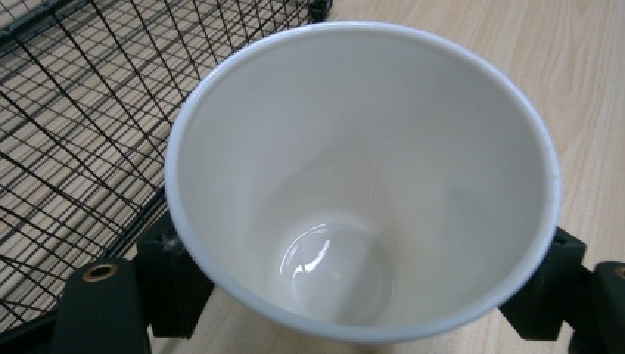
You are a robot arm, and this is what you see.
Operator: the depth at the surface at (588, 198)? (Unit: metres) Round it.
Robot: 0.17 m
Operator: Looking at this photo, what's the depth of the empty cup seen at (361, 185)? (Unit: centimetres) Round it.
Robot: 11 cm
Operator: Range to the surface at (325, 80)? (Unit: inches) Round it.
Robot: 3 in
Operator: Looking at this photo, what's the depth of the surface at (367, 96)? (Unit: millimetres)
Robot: 80 mm
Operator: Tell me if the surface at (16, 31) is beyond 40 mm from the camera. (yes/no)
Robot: Yes
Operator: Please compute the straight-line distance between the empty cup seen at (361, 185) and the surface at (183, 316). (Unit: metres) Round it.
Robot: 0.06 m
